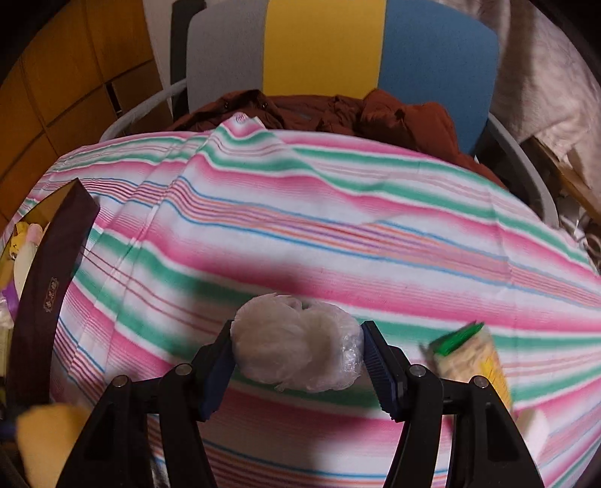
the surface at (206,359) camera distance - 8 centimetres
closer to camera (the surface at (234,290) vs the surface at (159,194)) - the surface at (234,290)
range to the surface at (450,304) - 14 centimetres
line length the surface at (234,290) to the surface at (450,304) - 15 centimetres
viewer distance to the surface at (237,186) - 20 centimetres
